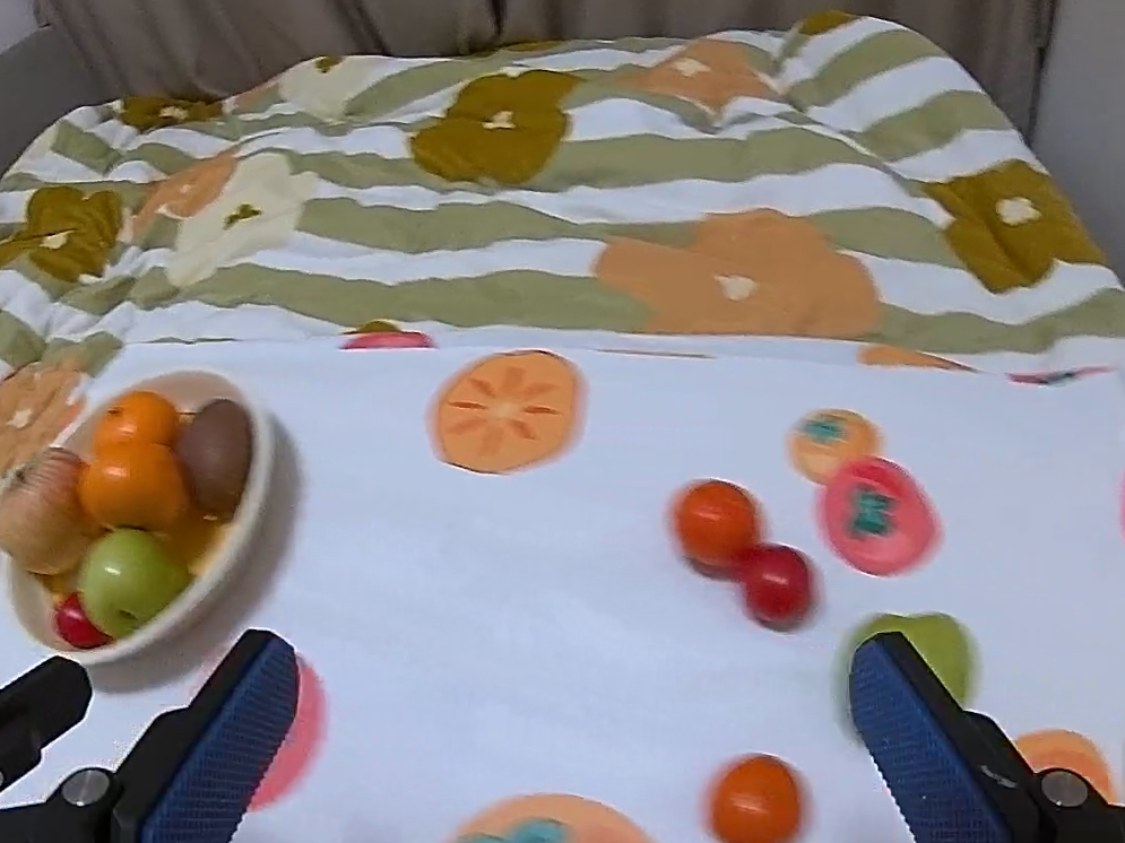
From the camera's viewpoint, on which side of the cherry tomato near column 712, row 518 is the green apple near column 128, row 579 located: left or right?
left
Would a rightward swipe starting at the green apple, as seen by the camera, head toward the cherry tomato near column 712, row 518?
yes
